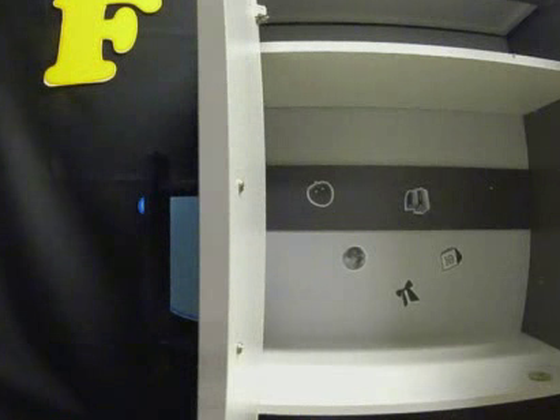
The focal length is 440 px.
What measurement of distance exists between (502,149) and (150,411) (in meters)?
0.979

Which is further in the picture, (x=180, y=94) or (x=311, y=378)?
(x=180, y=94)

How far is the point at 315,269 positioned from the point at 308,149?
23.3cm

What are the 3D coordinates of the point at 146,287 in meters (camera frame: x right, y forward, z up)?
(-0.293, 0.918, -0.195)

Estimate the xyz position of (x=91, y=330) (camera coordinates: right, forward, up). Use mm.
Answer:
(-408, 864, -306)

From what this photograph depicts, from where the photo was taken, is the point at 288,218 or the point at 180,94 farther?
the point at 180,94

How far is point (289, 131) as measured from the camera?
75.1 cm

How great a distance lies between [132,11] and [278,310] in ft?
2.920

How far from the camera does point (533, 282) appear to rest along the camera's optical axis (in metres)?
0.698

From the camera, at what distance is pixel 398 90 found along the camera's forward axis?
2.109ft

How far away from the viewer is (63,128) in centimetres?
90.2

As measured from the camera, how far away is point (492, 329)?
0.729m

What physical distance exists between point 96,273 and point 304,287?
1.529 feet

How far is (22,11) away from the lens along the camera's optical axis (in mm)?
887

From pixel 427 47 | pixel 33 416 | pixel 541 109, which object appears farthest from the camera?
pixel 33 416

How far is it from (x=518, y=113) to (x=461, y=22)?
212 mm

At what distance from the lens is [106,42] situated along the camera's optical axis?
94.9 cm

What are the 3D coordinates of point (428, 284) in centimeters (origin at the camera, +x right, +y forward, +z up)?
(26.8, 73.2, -14.2)

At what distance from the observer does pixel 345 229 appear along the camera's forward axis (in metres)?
0.741

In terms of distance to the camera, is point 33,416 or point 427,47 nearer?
point 427,47

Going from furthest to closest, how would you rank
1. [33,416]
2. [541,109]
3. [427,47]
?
[33,416]
[541,109]
[427,47]

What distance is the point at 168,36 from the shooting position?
3.213 ft

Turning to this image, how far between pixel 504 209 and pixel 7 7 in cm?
127.6
